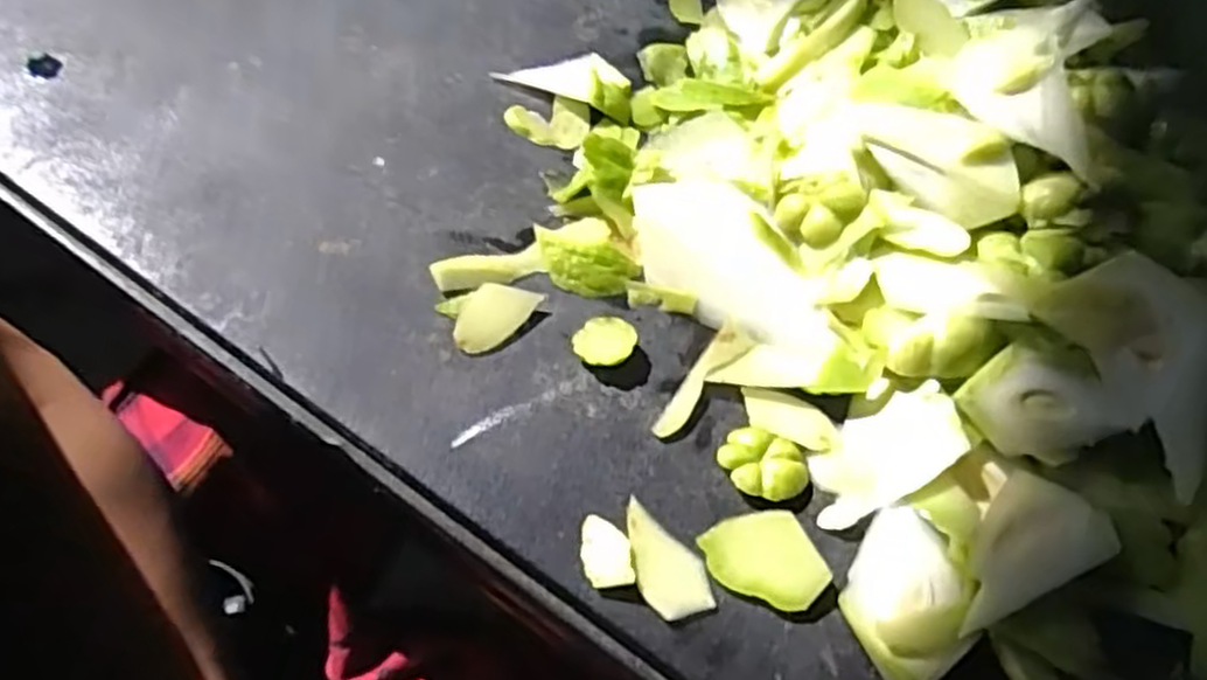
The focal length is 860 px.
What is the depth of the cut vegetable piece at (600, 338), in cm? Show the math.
Endpoints: (570, 341), (638, 341)
True size ≈ 3.2 cm
Apparent size = 638 − 570 = 68 px
Depth = focal length × true size ÷ apparent size = 860 × 3.2 ÷ 68 = 40.5 cm
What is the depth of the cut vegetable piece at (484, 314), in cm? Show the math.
Endpoints: (454, 343), (545, 295)
True size ≈ 4.8 cm
Apparent size = √((545 − 454)² + (343 − 295)²) = 103 px
Depth = focal length × true size ÷ apparent size = 860 × 4.8 ÷ 103 = 40.1 cm
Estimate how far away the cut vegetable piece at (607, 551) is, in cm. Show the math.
Endpoints: (596, 514), (596, 589)
True size ≈ 3.0 cm
Apparent size = 589 − 514 = 75 px
Depth = focal length × true size ÷ apparent size = 860 × 3.0 ÷ 75 = 34.4 cm
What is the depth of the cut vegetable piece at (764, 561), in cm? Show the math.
Endpoints: (735, 516), (801, 612)
True size ≈ 4.7 cm
Apparent size = √((801 − 735)² + (612 − 516)²) = 116 px
Depth = focal length × true size ÷ apparent size = 860 × 4.7 ÷ 116 = 34.8 cm
